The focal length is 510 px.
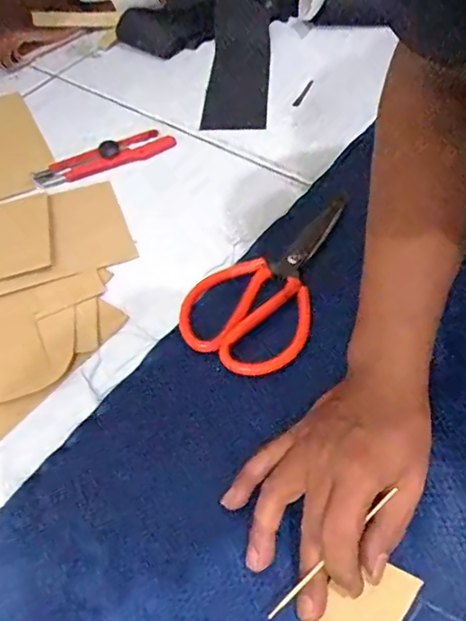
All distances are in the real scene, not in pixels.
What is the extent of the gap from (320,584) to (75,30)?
0.759m

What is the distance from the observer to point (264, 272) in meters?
0.456

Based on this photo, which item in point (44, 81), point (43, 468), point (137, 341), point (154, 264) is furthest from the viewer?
point (44, 81)

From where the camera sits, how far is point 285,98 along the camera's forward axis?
24.47 inches

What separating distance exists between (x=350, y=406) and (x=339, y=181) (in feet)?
0.890

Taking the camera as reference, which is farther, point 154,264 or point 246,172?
point 246,172

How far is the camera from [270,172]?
0.549 metres

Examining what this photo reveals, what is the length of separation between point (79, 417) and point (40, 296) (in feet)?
0.417

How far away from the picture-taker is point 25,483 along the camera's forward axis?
369 mm

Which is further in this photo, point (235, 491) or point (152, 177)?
point (152, 177)

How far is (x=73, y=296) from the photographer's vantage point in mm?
463

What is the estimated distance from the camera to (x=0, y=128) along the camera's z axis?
737 millimetres

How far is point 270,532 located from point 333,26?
2.189 feet

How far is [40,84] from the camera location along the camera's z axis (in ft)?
2.281

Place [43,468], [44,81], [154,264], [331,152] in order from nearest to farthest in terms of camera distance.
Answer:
[43,468], [154,264], [331,152], [44,81]

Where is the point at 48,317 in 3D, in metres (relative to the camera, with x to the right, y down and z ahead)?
(-0.159, 0.006, 0.453)

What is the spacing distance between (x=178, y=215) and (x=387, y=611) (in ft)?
1.264

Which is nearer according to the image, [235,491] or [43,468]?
[235,491]

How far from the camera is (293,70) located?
0.652m

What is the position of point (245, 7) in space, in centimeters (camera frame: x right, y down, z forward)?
(1.8, -43.4, 74.5)

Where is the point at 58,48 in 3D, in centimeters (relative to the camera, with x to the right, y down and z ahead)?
(-24.0, -36.3, 73.3)

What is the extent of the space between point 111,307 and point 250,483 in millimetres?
203

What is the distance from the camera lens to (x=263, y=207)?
0.514 metres
